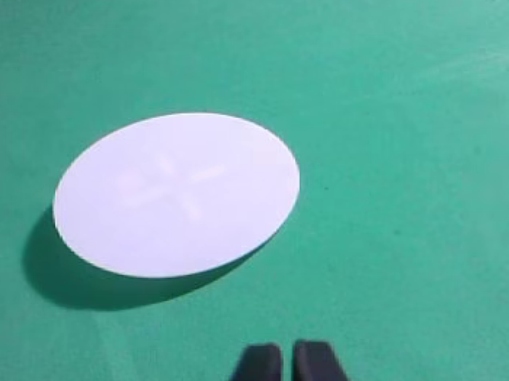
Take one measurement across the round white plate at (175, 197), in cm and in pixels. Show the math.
Physical span: about 11.8 cm
Edges: (55, 195), (297, 195)
Span in pixels = 297 - 55 = 242 px
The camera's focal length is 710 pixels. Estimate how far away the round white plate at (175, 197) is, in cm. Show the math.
Distance = focal length * physical span / span in pixels = 710 * 11.8 / 242 = 34.6 cm
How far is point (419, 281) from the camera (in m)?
0.281
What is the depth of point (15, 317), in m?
0.312
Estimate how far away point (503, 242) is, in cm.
28.7
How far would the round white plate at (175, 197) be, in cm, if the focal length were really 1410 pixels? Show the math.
Distance = focal length * physical span / span in pixels = 1410 * 11.8 / 242 = 68.8 cm
